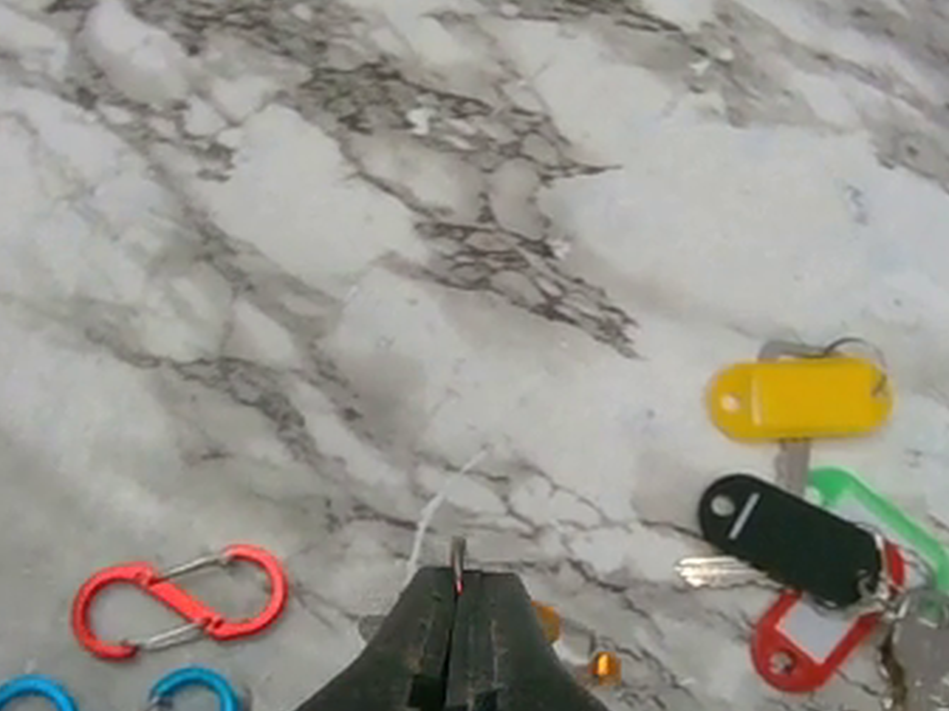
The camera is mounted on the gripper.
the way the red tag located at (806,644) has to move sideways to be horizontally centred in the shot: left.
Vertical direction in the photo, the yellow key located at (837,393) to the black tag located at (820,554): down.
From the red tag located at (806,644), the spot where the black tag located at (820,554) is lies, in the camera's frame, 0.4 cm to the right, 2.3 cm up and 0.1 cm forward.
